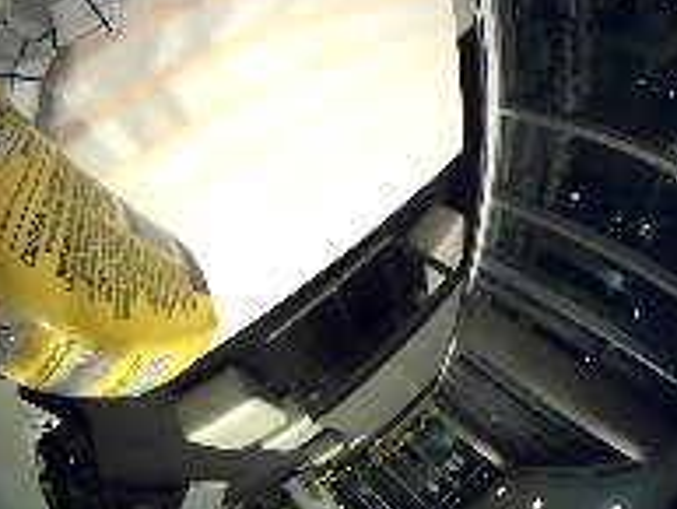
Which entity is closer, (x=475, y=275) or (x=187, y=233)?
(x=187, y=233)

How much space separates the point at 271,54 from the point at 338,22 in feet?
0.398

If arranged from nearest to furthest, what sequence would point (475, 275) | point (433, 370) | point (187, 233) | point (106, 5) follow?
point (106, 5) → point (187, 233) → point (433, 370) → point (475, 275)

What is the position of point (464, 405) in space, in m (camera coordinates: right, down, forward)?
(3.098, 3.755, 5.922)

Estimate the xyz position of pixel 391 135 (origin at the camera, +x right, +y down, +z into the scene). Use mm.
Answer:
(104, -218, 464)

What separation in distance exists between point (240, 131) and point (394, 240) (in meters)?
1.366

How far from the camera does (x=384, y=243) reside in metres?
1.594

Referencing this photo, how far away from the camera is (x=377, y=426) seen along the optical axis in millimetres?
1959

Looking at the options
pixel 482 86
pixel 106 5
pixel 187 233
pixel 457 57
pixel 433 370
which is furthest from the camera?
pixel 433 370

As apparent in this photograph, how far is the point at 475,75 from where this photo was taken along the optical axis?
1.691m

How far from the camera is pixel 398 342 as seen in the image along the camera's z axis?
1204 millimetres

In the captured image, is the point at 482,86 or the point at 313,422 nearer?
the point at 313,422

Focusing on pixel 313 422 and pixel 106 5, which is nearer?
pixel 106 5

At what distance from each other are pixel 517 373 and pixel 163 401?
3633mm

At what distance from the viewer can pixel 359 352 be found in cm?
250.9

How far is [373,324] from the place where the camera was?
2.375 m

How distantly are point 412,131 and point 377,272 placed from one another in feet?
4.970

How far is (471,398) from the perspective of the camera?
18.618ft

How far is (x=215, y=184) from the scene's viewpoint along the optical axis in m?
0.299

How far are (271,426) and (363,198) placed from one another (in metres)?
1.758

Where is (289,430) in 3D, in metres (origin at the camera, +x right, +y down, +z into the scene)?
(-0.331, 1.384, 1.900)

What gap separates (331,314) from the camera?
186.3 centimetres

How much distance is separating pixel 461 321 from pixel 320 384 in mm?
2150
